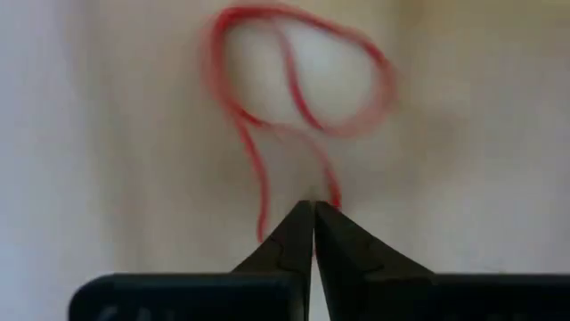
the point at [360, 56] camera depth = 10.1cm.
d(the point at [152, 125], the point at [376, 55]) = 8.0cm.
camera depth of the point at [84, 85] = 8.5cm.
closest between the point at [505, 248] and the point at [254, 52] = The point at [254, 52].
